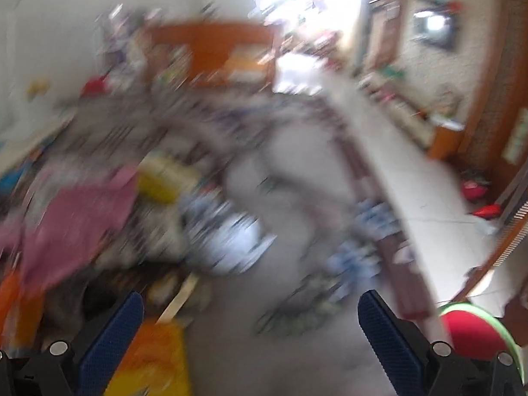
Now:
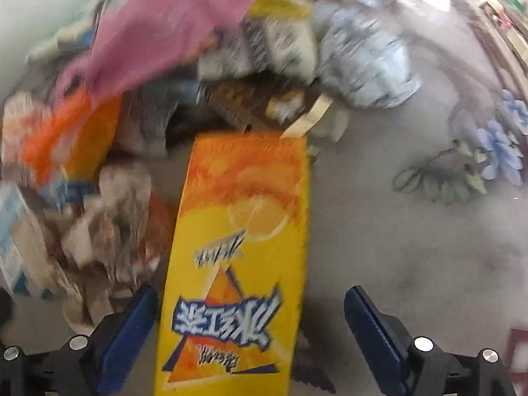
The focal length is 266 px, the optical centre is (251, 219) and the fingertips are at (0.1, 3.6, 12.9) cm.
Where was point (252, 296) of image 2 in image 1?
out of view
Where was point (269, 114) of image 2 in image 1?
[151, 299]
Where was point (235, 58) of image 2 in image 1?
[123, 249]
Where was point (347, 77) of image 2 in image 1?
[204, 258]
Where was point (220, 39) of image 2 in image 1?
[111, 236]
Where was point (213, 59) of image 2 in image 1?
[107, 252]
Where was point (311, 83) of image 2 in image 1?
[181, 263]
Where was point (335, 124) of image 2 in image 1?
[202, 296]
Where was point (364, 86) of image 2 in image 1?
[218, 263]
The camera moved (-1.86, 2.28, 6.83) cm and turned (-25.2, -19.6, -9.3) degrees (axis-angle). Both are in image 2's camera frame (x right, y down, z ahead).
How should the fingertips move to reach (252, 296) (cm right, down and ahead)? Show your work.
Match in image 1: out of view, so can't triangulate
Estimated depth ≈ 9.9 cm
Right of the camera = (x − centre x) × depth / focal length = (252 − 251) × 9.9 / 266 = 0.0 cm
Down from the camera = (y − centre y) × depth / focal length = (296 − 219) × 9.9 / 266 = 2.9 cm
Offset = (right, down, depth) − fingertips = (0.0, 2.9, 9.9) − (0.1, 3.6, 12.9) = (-0.1, -0.7, -3.0) cm
Would the fingertips close on that exact spot? maybe
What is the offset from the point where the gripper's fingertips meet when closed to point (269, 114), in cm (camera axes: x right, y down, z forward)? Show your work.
Match in image 1: (151, 299)
Lens distortion: too large to triangulate
Estimated depth ≈ 14.4 cm
Right of the camera ≈ 1.1 cm
Down from the camera ≈ -6.0 cm
Offset = (right, down, depth) − fingertips = (1.1, -6.0, 14.4) − (0.1, 3.6, 12.9) = (1.0, -9.6, 1.5) cm
Would the fingertips close on that exact spot? no
